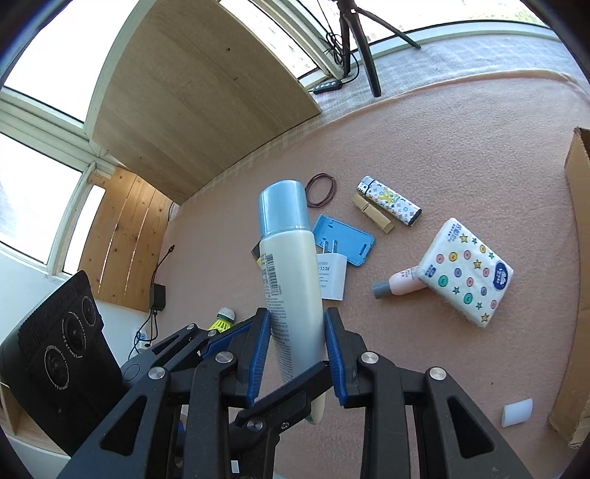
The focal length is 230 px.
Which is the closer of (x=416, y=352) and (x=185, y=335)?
(x=185, y=335)

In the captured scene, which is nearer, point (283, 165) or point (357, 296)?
point (357, 296)

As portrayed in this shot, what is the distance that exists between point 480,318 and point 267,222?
6.54 inches

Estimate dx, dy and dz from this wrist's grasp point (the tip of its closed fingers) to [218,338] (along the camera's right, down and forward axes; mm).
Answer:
(-52, 17, 6)

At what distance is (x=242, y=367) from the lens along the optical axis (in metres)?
0.075

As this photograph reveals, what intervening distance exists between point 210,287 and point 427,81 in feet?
1.715

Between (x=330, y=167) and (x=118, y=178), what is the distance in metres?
0.740

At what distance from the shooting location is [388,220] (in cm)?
21.3

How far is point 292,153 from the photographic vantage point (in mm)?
370

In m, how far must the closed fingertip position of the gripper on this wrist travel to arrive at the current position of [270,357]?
0.172

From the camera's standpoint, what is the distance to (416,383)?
67 millimetres

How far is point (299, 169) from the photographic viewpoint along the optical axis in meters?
0.342

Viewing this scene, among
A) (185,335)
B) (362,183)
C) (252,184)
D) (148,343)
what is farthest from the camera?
(148,343)

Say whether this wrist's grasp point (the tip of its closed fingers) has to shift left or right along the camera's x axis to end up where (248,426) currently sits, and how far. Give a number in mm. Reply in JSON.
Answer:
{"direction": "left", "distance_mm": 21}

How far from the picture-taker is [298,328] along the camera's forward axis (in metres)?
0.110

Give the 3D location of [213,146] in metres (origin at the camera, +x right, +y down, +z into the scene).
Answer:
(-0.191, -0.253, 0.461)

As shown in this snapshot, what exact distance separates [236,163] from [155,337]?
20.64 inches

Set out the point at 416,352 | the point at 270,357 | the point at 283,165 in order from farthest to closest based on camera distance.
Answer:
the point at 283,165
the point at 270,357
the point at 416,352

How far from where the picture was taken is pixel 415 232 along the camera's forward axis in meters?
0.203

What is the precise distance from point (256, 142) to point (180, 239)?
0.335 metres

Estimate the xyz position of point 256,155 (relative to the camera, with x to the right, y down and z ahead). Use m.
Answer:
(-0.086, -0.216, 0.451)

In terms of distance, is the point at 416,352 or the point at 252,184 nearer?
the point at 416,352

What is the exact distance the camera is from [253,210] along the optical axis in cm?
38.7

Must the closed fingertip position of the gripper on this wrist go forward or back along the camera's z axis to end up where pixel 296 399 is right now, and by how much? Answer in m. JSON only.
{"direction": "back", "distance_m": 0.041}

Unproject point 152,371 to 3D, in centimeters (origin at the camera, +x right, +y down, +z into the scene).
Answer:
(-5.4, 4.3, 6.5)

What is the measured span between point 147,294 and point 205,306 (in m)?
0.385

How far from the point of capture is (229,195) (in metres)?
0.464
